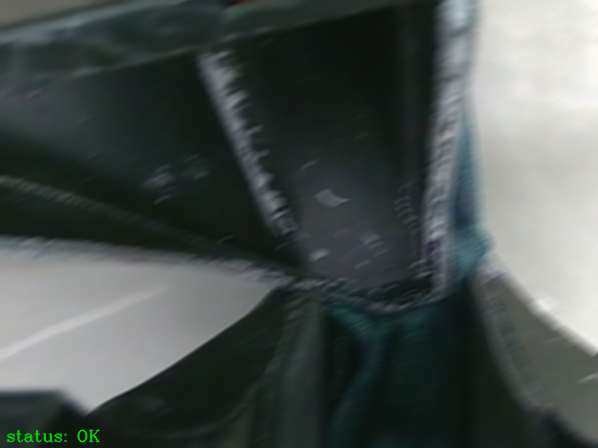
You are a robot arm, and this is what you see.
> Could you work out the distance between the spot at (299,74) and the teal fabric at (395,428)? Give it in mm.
69
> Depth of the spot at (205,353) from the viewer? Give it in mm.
97
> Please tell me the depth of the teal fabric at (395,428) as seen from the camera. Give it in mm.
124
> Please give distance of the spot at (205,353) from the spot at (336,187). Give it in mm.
28
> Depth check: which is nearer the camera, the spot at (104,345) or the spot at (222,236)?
spot at (222,236)
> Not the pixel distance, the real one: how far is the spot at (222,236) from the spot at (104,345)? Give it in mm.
79
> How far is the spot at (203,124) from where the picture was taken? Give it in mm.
88
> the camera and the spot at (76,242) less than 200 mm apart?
yep
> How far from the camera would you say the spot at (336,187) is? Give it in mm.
99
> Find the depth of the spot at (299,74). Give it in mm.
83
